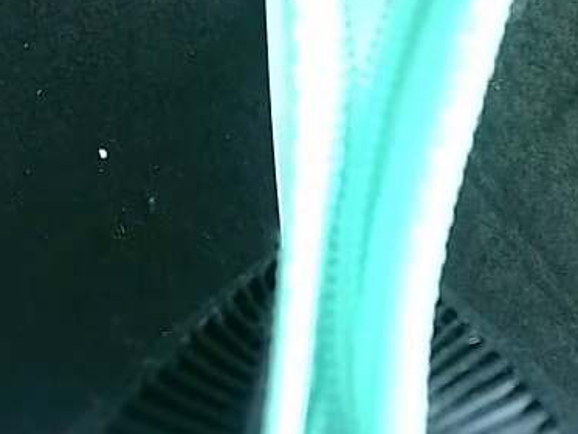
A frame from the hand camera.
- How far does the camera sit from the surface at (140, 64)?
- 23.5 centimetres.
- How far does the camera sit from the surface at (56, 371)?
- 23.6 centimetres.
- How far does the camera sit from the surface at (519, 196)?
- 25.1 centimetres.
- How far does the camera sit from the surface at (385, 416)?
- 9.1 centimetres.
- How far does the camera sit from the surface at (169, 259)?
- 24.4 centimetres.
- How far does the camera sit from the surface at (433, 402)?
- 9.3 centimetres.
